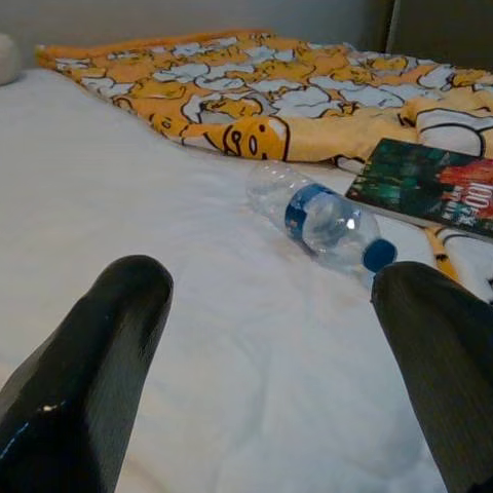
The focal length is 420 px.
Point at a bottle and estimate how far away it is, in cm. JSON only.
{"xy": [319, 218], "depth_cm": 42.5}
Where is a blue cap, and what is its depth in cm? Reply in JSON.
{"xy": [378, 254], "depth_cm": 38.2}
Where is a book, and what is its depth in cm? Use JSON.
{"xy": [417, 184], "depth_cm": 51.7}
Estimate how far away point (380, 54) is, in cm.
113.4
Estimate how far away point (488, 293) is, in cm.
37.6
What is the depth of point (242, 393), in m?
0.310
